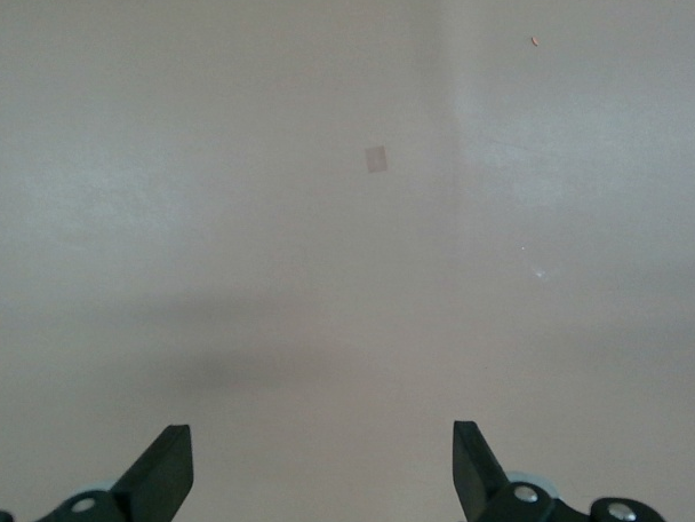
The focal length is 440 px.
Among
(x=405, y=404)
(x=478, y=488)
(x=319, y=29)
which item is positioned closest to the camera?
(x=478, y=488)

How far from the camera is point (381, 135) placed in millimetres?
537

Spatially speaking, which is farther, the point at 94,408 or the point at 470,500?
the point at 94,408

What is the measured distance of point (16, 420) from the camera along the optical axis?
0.585 m

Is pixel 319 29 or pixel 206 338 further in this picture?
pixel 206 338

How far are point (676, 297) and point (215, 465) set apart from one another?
0.627m

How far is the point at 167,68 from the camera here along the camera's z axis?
1.764 ft

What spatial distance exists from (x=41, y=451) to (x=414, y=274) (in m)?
0.546

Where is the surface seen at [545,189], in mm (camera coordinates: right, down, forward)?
(242, -87, 536)

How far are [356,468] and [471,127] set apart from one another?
456 mm

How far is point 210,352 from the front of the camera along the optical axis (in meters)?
0.569

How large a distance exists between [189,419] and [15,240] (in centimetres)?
31.7

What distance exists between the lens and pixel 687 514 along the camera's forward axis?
1.855 ft

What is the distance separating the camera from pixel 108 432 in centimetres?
58.3

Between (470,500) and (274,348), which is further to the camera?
(274,348)

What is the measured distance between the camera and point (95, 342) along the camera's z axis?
57.3 centimetres

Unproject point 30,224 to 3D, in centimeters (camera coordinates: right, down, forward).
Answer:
(-40.1, -4.5, 56.1)

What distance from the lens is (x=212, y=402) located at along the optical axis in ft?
1.886

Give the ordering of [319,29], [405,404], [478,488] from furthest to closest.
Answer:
[405,404] > [319,29] > [478,488]

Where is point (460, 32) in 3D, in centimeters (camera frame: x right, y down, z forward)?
(13.4, -27.0, 52.3)

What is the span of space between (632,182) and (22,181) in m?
0.755

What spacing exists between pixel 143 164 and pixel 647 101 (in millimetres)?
616

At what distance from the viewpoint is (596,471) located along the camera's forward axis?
0.565 m
